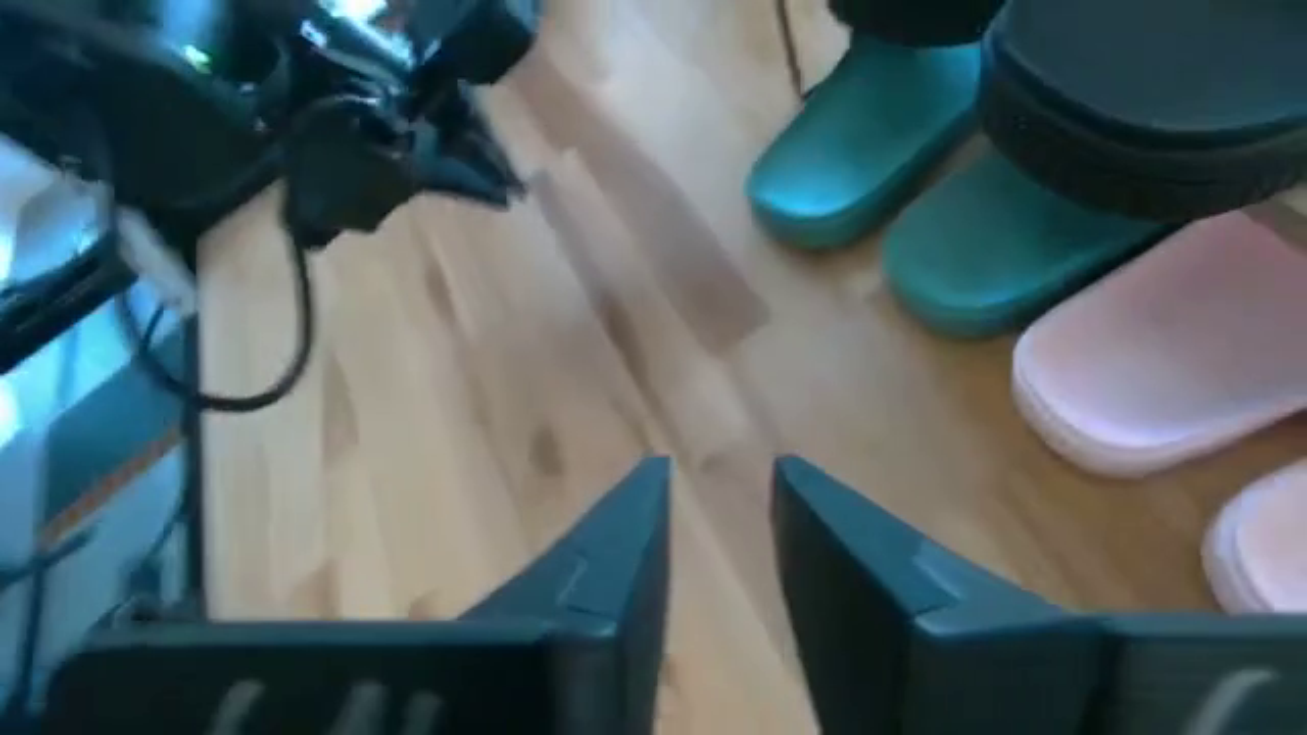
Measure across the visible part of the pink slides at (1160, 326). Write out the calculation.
Physical size ≈ 8.5 cm
Edge pixels: (1133, 260), (1211, 447)
Size in pixels = √((1211 - 1133)² + (447 - 260)²) = 203 px
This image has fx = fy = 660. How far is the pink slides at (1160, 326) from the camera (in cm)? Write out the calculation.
Depth = focal length · physical size / size in pixels = 660 · 8.5 / 203 = 27.6 cm
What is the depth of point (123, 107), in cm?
57.2
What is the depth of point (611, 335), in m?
0.41
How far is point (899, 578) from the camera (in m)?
0.07
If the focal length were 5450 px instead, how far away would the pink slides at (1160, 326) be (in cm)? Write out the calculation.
Depth = focal length · physical size / size in pixels = 5450 · 8.5 / 203 = 228.2 cm
